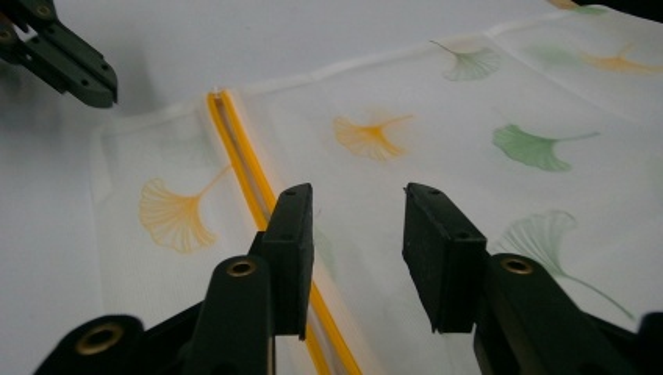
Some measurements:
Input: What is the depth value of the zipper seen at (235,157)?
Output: 21.7 cm
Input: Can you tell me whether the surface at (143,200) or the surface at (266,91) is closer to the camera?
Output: The surface at (143,200)
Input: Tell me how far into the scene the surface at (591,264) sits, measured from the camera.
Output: 18.5 cm
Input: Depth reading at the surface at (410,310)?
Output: 16.8 cm
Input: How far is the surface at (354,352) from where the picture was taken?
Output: 15.7 cm
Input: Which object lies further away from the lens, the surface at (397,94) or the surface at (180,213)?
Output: The surface at (397,94)
